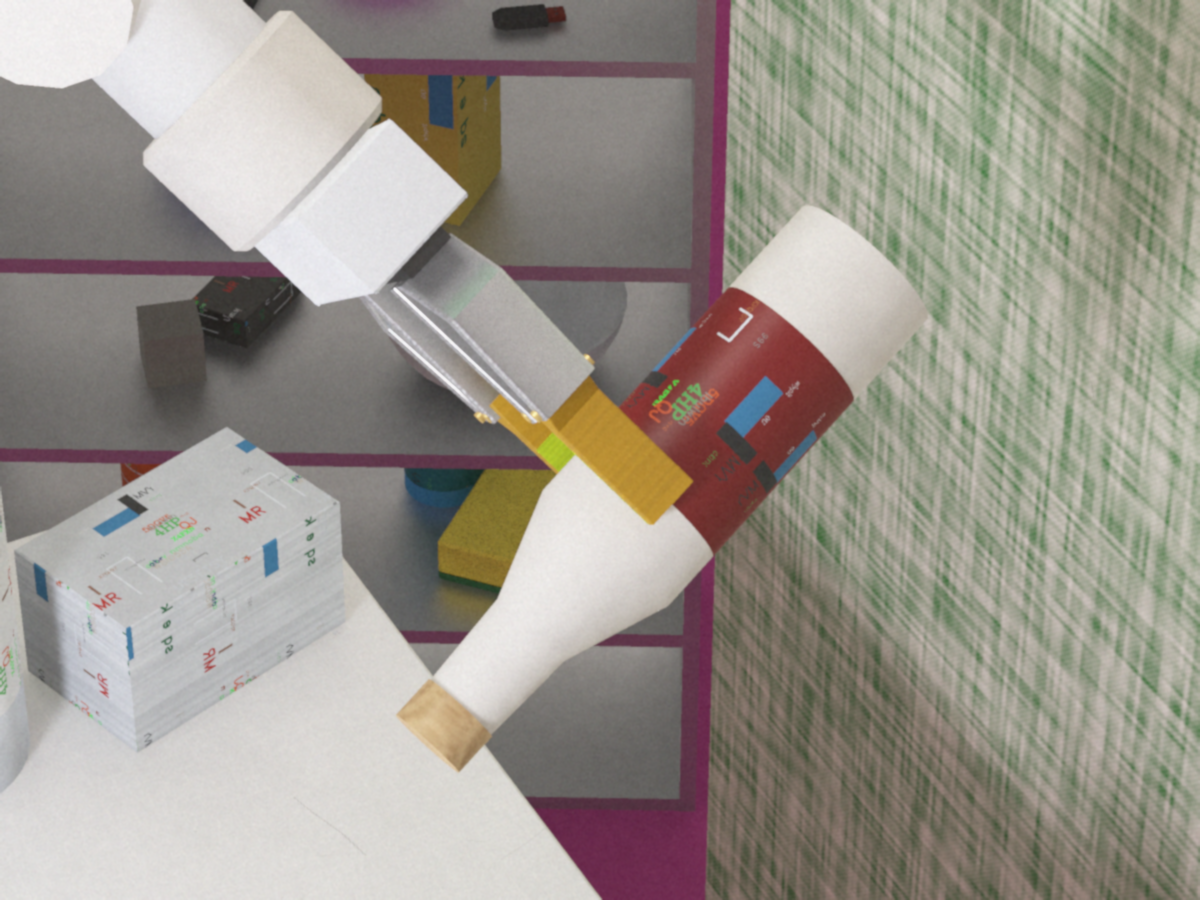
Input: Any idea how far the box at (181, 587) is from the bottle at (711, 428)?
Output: 0.38 m or so.
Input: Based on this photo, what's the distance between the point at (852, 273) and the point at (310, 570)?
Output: About 0.43 m apart.
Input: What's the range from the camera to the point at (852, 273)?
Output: Looks like 1.36 m.
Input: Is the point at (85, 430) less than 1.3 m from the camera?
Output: no
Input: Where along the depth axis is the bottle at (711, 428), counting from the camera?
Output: Close to 1.35 m.
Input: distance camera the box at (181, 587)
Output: The camera is 1.66 m from the box at (181, 587).
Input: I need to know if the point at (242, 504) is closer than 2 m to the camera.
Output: yes
